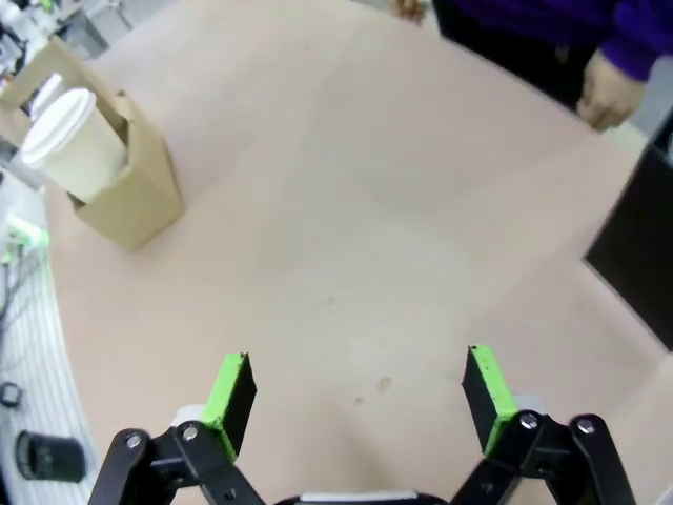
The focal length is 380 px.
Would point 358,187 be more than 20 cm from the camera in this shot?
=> yep
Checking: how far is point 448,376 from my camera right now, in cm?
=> roughly 25.7 cm
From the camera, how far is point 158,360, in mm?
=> roughly 328 mm
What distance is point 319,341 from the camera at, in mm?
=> roughly 295 mm
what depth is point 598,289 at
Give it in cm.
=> roughly 24.8 cm
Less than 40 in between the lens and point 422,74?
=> yep
